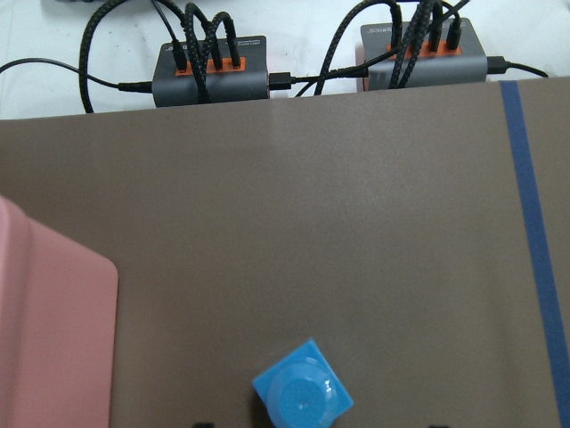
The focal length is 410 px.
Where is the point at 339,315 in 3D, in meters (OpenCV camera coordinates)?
(0.028, 0.053, 0.214)

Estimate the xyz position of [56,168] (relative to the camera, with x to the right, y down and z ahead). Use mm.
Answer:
(-135, -26, 242)

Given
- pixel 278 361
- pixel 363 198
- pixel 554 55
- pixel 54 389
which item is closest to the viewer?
pixel 54 389

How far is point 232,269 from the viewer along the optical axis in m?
0.22

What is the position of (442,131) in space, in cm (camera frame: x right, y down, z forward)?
(9.0, -4.7, 23.8)

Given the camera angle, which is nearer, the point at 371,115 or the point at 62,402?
the point at 62,402

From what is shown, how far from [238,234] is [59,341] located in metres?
0.10

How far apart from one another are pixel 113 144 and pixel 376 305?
176 mm

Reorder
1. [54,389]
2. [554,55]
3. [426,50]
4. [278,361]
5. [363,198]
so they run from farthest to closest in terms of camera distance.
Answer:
[554,55], [426,50], [363,198], [278,361], [54,389]

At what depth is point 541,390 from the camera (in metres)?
0.20

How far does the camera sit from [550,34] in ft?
1.20

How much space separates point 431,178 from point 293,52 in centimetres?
20.4

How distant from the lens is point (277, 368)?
0.634 feet

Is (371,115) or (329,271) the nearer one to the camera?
(329,271)

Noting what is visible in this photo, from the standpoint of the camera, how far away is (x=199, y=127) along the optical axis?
9.64 inches

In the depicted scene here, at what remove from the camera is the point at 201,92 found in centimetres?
27.5

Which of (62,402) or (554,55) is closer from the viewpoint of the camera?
(62,402)

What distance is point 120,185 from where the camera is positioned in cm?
23.8

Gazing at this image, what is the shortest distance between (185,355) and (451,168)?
17.6 centimetres

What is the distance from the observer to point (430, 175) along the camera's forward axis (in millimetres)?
231

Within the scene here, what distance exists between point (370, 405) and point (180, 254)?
125mm

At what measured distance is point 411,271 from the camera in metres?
0.22

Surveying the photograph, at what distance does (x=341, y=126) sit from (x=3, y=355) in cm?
19.1
